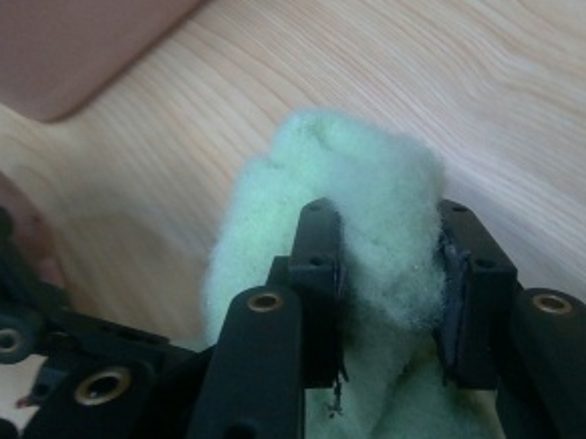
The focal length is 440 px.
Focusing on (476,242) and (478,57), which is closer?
(476,242)

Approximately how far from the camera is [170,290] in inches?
6.80

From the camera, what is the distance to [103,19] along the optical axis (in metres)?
0.217

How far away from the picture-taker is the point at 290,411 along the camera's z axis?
4.8 cm

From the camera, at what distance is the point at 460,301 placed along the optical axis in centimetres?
7.6

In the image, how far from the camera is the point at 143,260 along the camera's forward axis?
18.3cm

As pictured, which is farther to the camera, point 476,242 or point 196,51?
point 196,51

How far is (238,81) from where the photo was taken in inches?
8.19

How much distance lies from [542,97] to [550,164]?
2.8 cm

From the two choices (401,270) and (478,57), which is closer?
(401,270)

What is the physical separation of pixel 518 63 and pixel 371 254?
0.119m

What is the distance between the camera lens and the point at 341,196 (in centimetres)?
9.0

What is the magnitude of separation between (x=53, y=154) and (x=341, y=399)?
8.26 inches

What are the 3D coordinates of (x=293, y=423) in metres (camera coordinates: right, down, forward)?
(0.000, 0.022, 0.047)

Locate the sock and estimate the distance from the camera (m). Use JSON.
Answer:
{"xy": [357, 164], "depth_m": 0.090}

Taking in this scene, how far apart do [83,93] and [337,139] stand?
0.191 m

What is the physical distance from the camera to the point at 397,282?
8.4 cm

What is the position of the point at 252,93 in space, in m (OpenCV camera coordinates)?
(-0.018, -0.057, 0.201)
